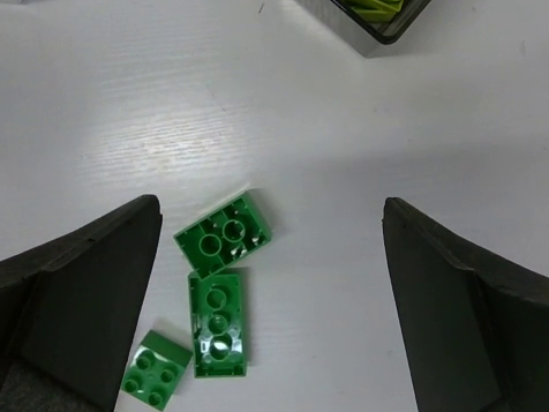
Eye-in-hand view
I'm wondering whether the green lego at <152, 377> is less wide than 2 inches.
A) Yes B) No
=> A
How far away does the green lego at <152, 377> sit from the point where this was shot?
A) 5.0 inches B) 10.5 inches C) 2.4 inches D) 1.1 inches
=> B
